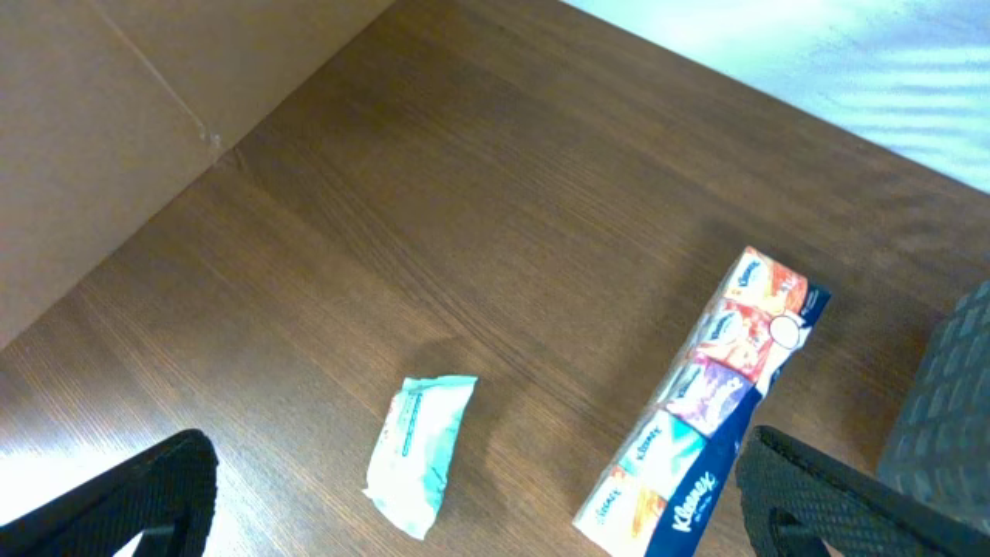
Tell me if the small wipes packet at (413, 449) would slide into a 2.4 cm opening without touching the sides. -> No.
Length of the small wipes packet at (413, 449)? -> About 11.1 cm.
